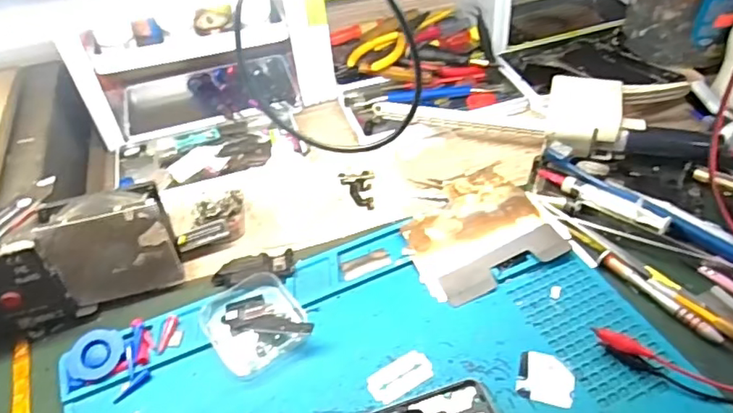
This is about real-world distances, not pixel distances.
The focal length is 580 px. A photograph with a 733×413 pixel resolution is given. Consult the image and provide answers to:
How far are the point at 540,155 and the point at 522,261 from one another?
0.431 ft

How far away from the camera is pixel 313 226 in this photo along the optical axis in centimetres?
50.1

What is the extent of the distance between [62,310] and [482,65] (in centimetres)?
46.3

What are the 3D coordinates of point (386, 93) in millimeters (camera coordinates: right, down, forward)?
(21, -120, 613)

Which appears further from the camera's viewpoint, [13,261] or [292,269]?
[292,269]

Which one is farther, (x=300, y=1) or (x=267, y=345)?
(x=300, y=1)

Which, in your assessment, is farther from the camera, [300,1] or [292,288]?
[300,1]

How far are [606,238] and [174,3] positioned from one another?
0.44 metres

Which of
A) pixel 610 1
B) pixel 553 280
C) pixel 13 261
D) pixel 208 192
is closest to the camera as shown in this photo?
pixel 13 261

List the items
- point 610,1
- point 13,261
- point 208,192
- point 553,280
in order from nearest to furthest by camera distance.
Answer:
point 13,261 < point 553,280 < point 208,192 < point 610,1

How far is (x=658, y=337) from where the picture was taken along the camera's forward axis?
38.9cm

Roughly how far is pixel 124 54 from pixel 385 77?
0.26 meters

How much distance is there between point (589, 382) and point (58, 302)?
37.2cm

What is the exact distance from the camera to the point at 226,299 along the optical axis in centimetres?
42.5

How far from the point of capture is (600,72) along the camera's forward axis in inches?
24.27

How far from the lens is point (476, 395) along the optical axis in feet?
1.19

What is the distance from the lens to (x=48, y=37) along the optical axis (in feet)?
1.65

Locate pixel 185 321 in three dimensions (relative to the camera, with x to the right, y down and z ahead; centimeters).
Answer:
(-13.2, 8.4, 42.1)

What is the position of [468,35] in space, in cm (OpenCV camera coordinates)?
(11.7, -19.6, 66.0)

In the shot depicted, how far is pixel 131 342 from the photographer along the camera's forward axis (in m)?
0.41

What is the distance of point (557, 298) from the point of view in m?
0.42

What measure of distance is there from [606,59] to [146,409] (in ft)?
1.86

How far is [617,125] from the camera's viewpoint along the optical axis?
0.49m
